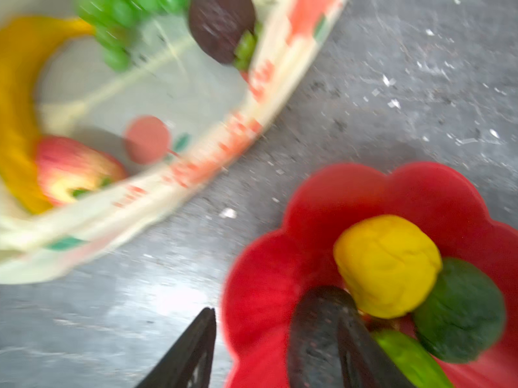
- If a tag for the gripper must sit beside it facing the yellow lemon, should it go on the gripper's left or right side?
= right
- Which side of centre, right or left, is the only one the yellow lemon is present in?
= right
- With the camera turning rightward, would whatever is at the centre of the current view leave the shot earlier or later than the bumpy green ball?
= earlier
